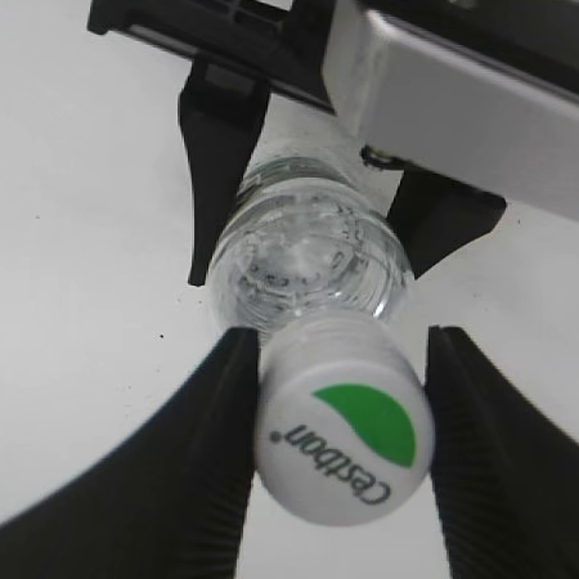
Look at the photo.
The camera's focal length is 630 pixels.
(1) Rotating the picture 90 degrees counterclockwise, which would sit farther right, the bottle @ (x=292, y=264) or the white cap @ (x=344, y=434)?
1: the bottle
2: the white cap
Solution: 2
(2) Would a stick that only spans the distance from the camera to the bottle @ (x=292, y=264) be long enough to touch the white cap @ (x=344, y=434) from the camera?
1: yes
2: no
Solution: 1
